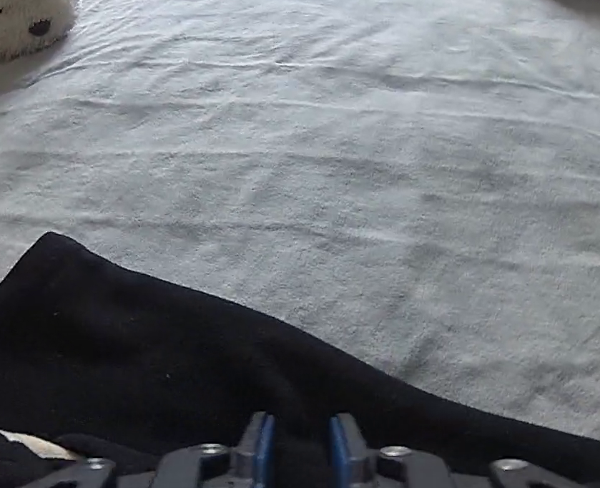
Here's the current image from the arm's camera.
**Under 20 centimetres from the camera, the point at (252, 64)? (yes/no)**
no

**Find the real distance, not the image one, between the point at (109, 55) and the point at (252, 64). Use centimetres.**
12.5 centimetres

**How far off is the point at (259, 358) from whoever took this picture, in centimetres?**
15.6 centimetres

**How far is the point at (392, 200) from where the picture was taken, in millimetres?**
251 millimetres

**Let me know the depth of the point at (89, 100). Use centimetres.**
33.8 centimetres

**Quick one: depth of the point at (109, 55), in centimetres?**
39.7 centimetres

